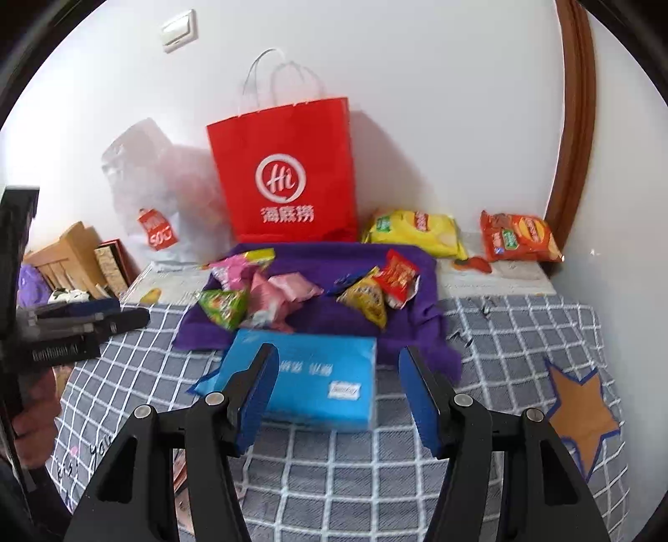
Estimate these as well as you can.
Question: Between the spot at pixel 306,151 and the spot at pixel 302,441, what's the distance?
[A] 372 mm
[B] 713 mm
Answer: A

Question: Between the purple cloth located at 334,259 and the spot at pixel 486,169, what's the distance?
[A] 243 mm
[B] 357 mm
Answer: B

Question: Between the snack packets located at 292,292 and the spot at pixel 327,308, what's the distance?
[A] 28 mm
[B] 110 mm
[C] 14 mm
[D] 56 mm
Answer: D

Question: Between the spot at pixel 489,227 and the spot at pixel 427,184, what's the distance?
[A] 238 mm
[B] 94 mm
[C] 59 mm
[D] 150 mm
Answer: D

